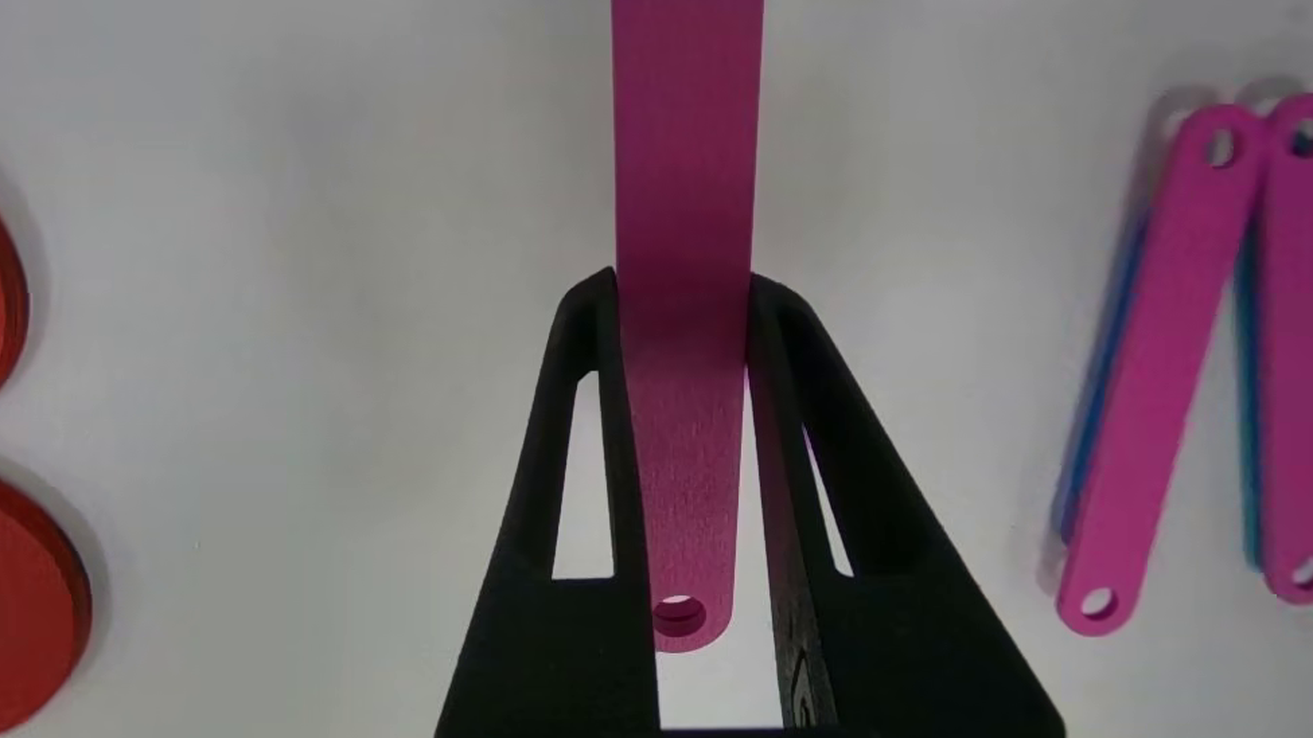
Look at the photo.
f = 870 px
the broader pink strip at (1202, 207) longest dimension: 0.128 m.
